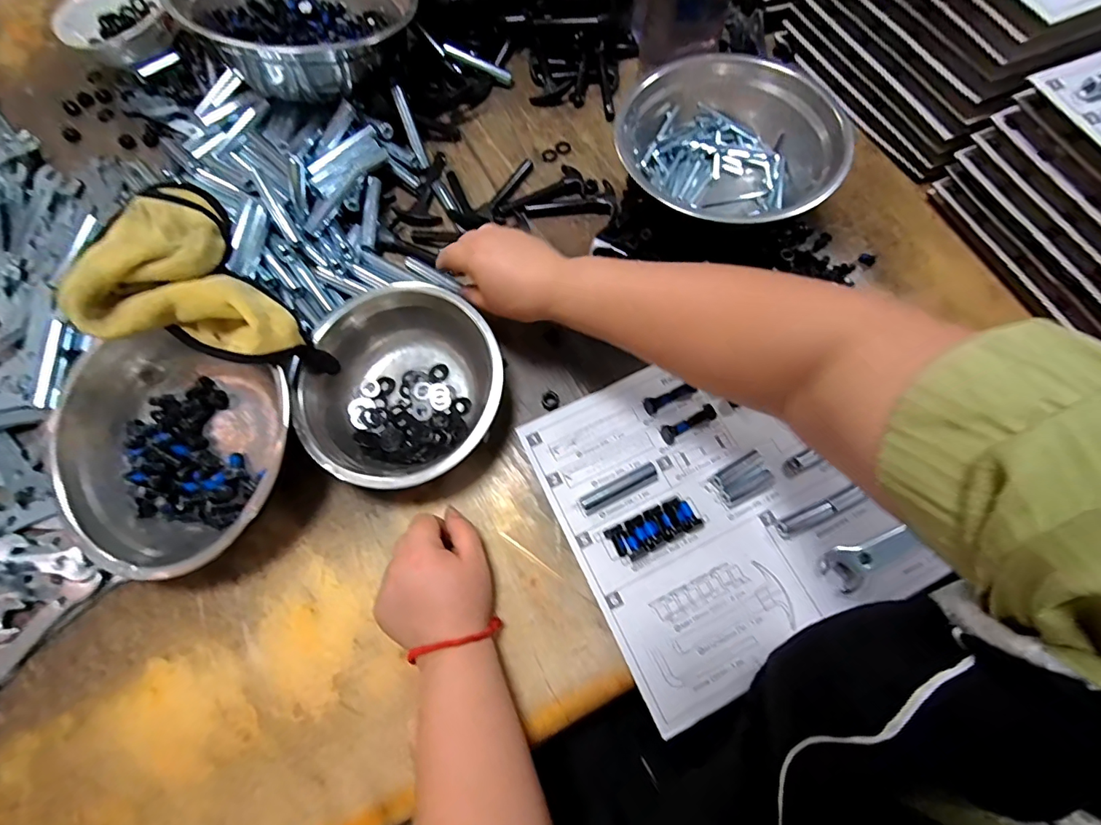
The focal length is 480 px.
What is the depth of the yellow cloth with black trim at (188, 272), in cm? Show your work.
Endpoints: (60, 312), (333, 356)
True span ≈ 24.7 cm
Span in pixels = √((333 - 60)² + (356 - 312)²) = 277 px
Depth = focal length × true span / span in pixels = 480 × 24.7 / 277 = 42.8 cm
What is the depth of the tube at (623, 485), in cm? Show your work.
Endpoints: (581, 508), (656, 468)
True span ≈ 7.7 cm
Span in pixels = √((656 - 581)² + (508 - 468)²) = 85 px
Depth = focal length × true span / span in pixels = 480 × 7.7 / 85 = 43.5 cm
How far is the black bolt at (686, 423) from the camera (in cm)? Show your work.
Endpoints: (661, 437), (715, 410)
True span ≈ 5.7 cm
Span in pixels = √((715 - 661)² + (437 - 410)²) = 60 px
Depth = focal length × true span / span in pixels = 480 × 5.7 / 60 = 45.6 cm
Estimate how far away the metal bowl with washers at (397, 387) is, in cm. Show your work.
Endpoints: (290, 384), (505, 383)
True span ≈ 19.8 cm
Span in pixels = √((505 - 290)² + (384 - 383)²) = 215 px
Depth = focal length × true span / span in pixels = 480 × 19.8 / 215 = 44.2 cm
